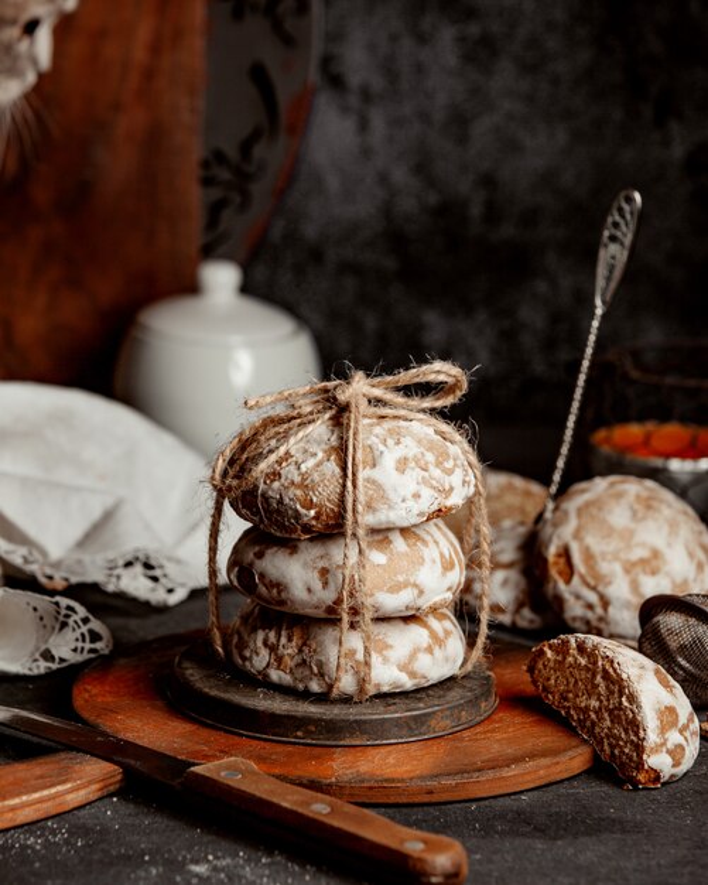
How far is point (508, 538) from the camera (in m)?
0.808
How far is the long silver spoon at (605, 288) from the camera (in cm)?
80.0
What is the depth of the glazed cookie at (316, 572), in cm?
68.4
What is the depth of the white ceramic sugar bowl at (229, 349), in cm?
98.5
